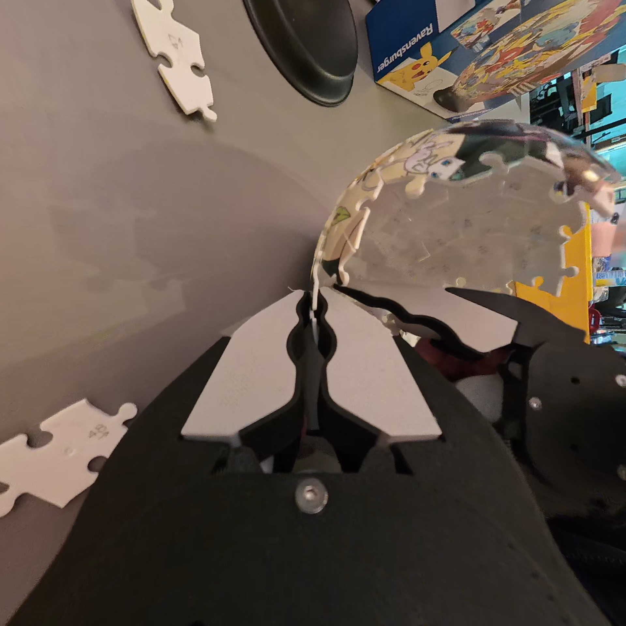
Q: I need the actual distance from pixel (568, 572) to pixel (49, 163), not the on-screen one.
A: 163 millimetres
Q: I need the actual distance from pixel (43, 438) to pixel (186, 160), not the on-screen one.
A: 115 millimetres
Q: I need the actual distance from pixel (583, 24) to pixel (272, 156), not the on-screen one.
A: 264 millimetres
Q: Distance of pixel (583, 24) from the lens?
A: 196 millimetres
Q: Who's closer to the camera, pixel (272, 156) or pixel (43, 438)?
A: Pixel (43, 438)
Q: I'm trying to tell which is farther from the camera, pixel (186, 160) or pixel (568, 572).
A: Pixel (186, 160)
Q: In this picture, how far from the camera is pixel (49, 163)?
A: 85 millimetres
Q: If I'm looking through this camera, how far away is pixel (174, 80)?
A: 109 millimetres
